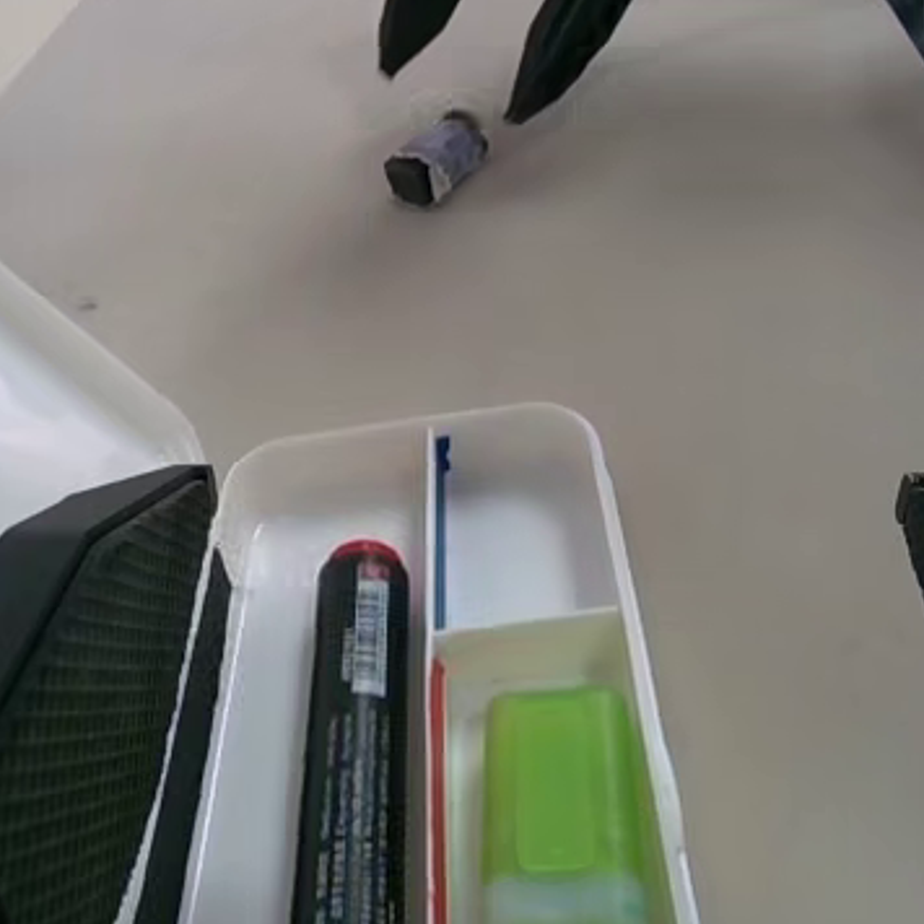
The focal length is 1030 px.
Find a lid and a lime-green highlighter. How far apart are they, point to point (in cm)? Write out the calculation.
Lid: at (559, 816), depth: about 16.9 cm
Lime-green highlighter: at (564, 912), depth: about 15.8 cm
Difference across the image: about 1.1 cm
Depth difference = 16.9 - 15.8 = 1.1 cm
Distance = sqrt(difference across the image^2 + depth difference^2) = sqrt(1.1^2 + 1.1^2) = 1.6 cm
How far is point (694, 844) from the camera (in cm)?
19.4
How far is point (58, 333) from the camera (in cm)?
21.1
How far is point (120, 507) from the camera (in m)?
0.083
